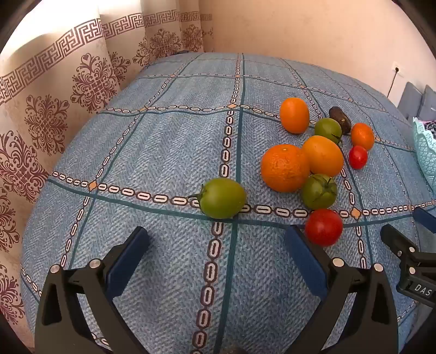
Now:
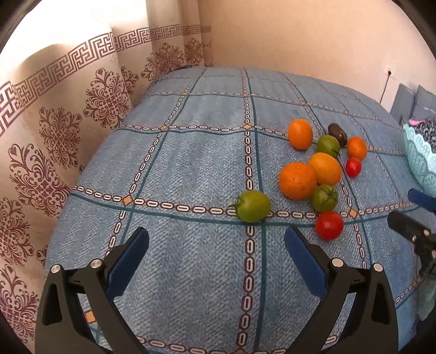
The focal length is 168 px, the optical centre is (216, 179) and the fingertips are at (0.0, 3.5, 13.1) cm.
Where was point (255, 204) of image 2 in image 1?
[225, 195]
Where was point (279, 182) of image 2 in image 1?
[262, 168]
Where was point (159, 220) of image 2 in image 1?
[117, 208]
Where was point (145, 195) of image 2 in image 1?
[109, 180]
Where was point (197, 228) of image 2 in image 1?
[155, 221]
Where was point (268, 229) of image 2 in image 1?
[241, 228]
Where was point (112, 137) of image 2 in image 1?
[91, 121]
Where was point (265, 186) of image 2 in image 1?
[243, 174]
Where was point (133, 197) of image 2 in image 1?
[97, 182]
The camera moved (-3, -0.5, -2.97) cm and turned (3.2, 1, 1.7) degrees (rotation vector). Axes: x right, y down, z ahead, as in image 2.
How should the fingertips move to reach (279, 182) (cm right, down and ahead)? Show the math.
In image 1: (262, 168)
Lens distortion: too large to triangulate
Depth ≈ 15.6 cm
Right of the camera ≈ 6.2 cm
Down from the camera ≈ 0.2 cm
Offset = (right, down, depth) - fingertips = (6.2, 0.2, 15.6) - (0.0, 3.5, 13.1) = (6.2, -3.3, 2.5) cm
Between the fingers? no
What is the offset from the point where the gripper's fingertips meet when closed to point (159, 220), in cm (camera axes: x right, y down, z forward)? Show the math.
In image 1: (117, 208)
Lens distortion: too large to triangulate
Depth ≈ 14.8 cm
Right of the camera ≈ -5.4 cm
Down from the camera ≈ 3.8 cm
Offset = (right, down, depth) - fingertips = (-5.4, 3.8, 14.8) - (0.0, 3.5, 13.1) = (-5.4, 0.3, 1.7) cm
Between the fingers? no
